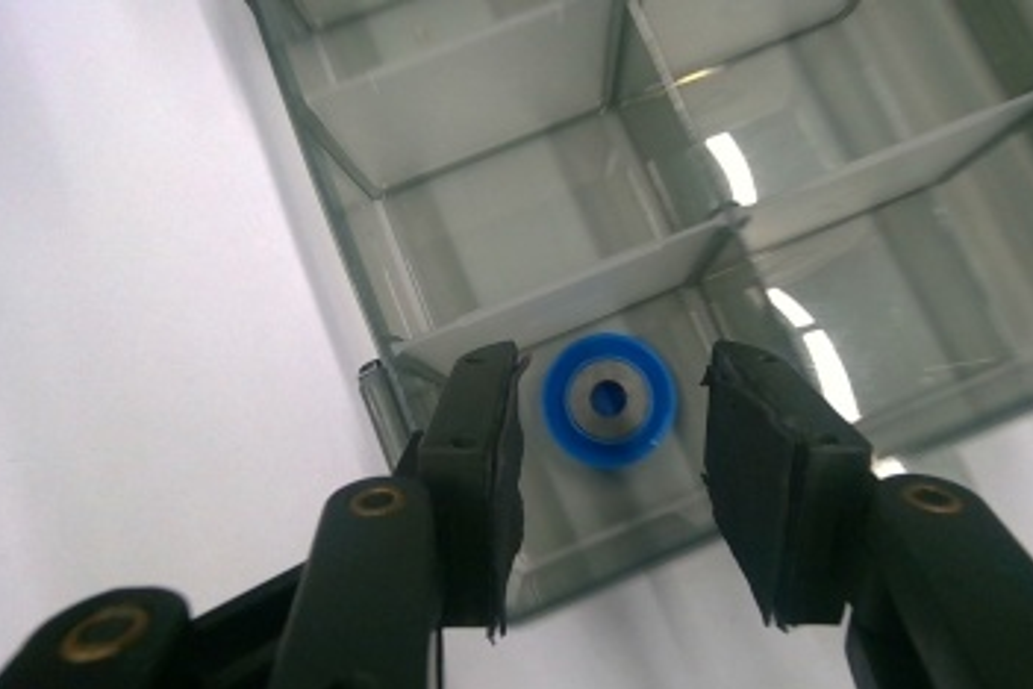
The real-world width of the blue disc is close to 1.1 inches.
